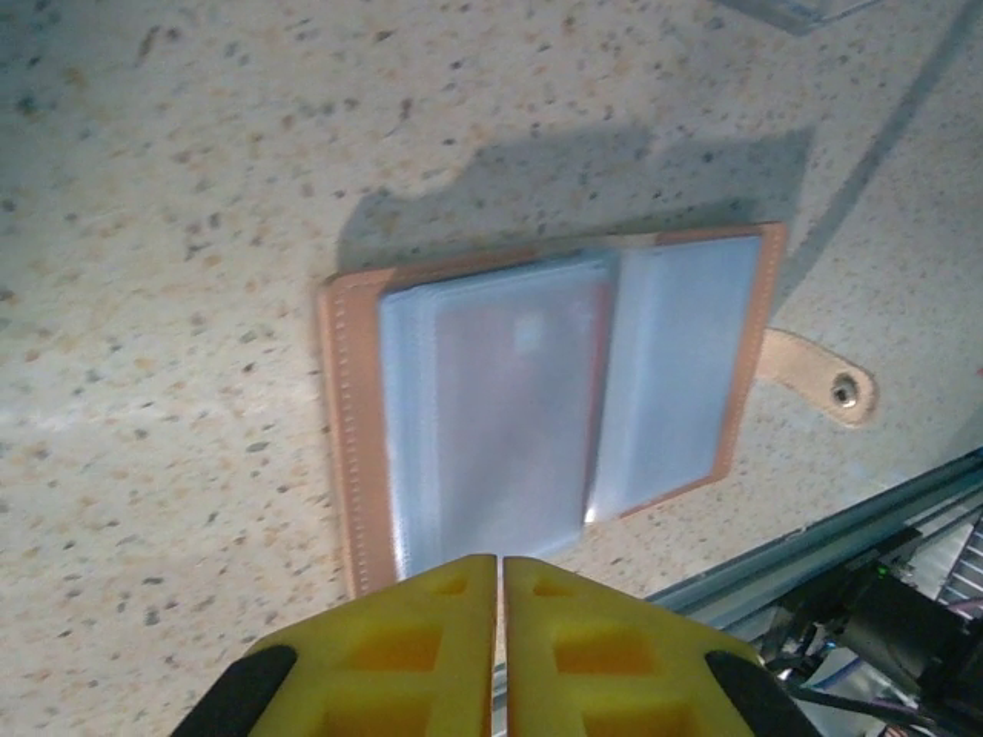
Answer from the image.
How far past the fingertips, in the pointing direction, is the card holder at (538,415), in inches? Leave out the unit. 3
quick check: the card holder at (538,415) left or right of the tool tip right
